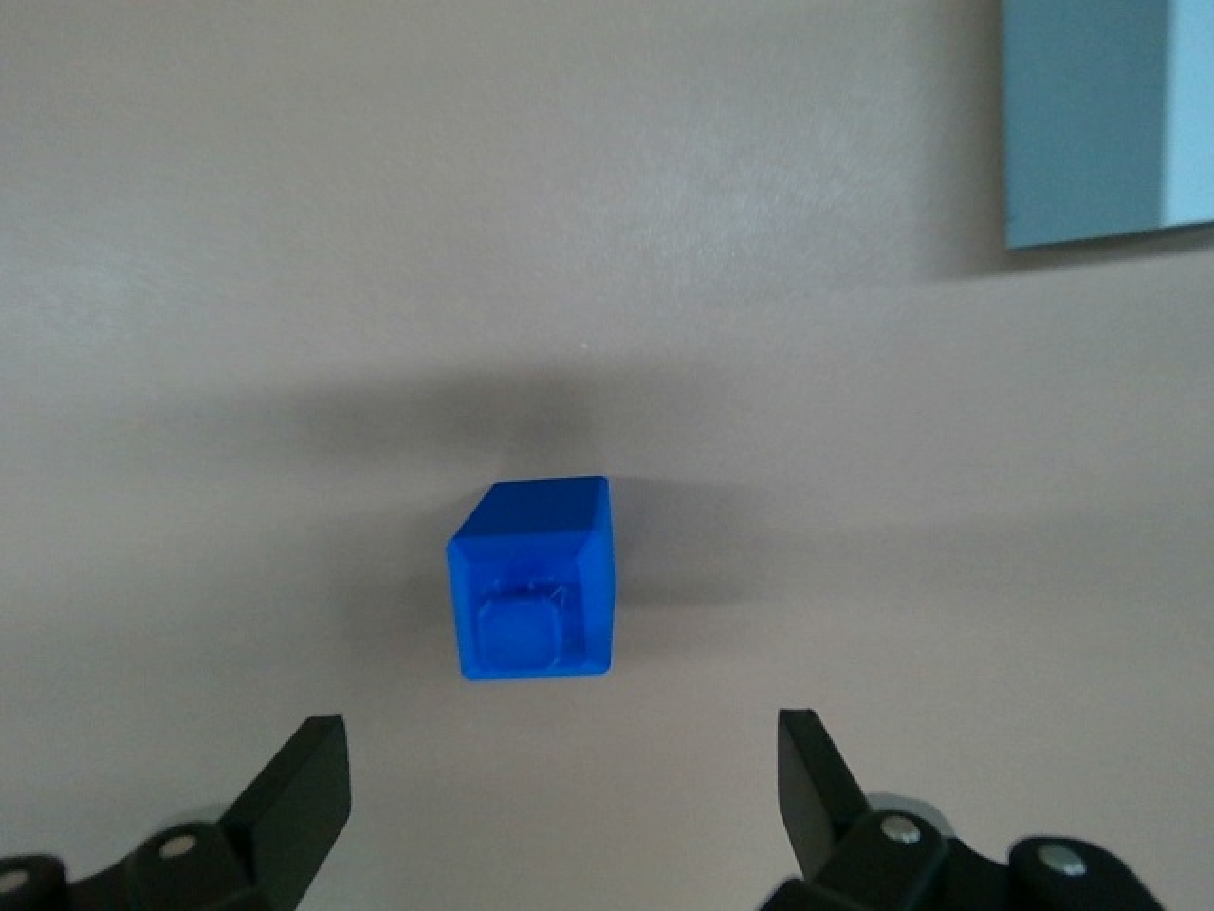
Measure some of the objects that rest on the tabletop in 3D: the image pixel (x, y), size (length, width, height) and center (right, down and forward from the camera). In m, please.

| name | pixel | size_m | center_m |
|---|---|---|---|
| blue plastic cube | [532, 568] | [0.047, 0.046, 0.074] | [-0.021, 0.036, 0.244] |

